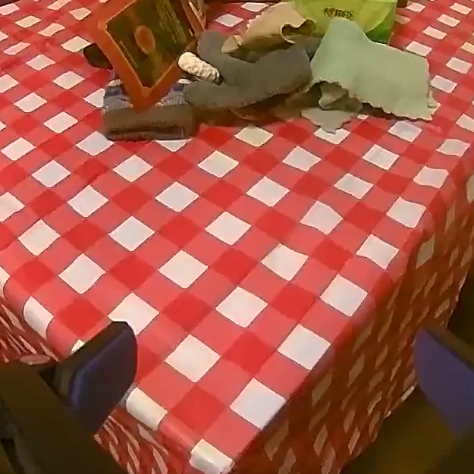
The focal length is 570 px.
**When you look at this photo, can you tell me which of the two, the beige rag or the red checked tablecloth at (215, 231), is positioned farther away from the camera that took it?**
The beige rag

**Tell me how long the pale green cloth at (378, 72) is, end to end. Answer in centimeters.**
13.1 cm

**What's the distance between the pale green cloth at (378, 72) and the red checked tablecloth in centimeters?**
25.0 cm

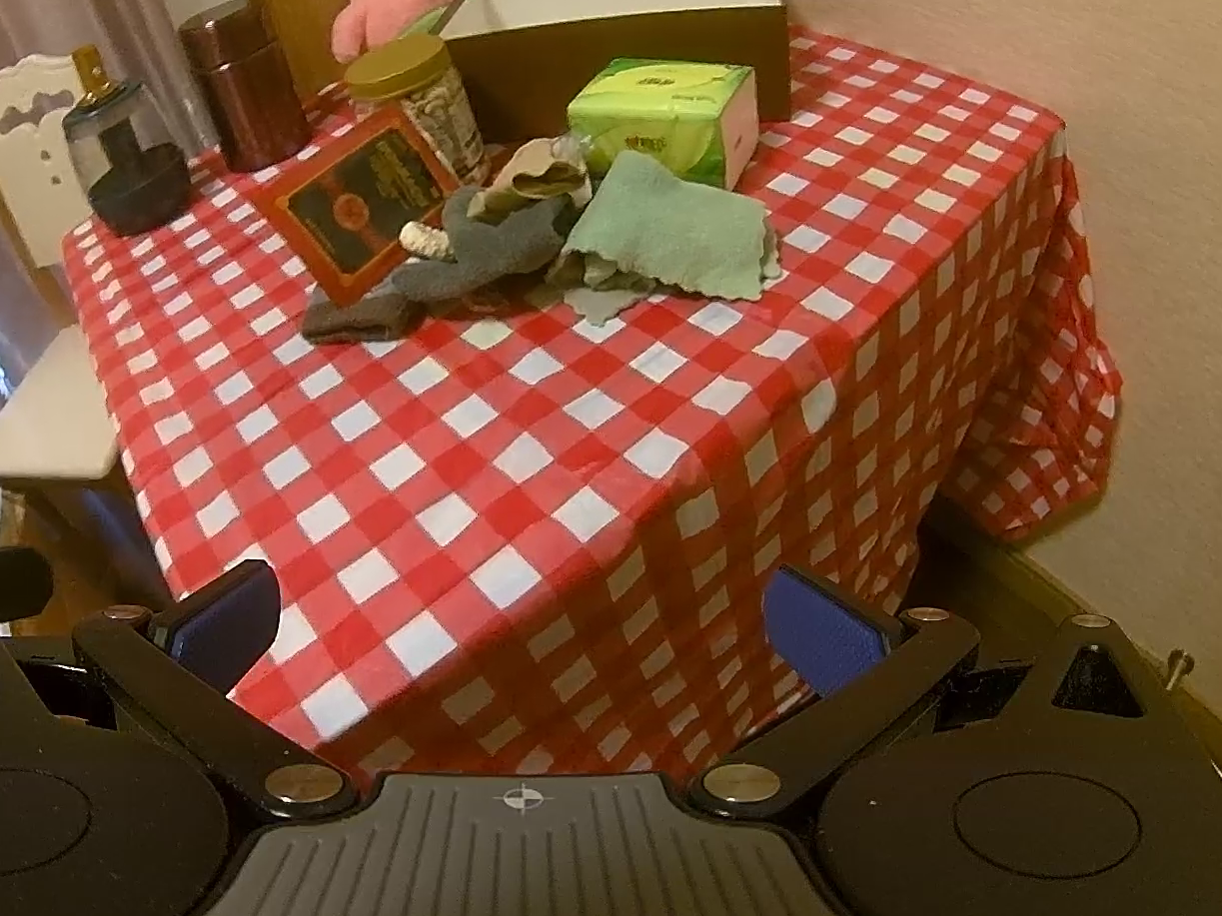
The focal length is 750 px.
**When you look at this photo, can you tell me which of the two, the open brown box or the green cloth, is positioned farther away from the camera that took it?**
The open brown box

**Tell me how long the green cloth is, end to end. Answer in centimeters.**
12.6 cm

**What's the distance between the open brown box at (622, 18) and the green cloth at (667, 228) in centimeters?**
23.8 cm

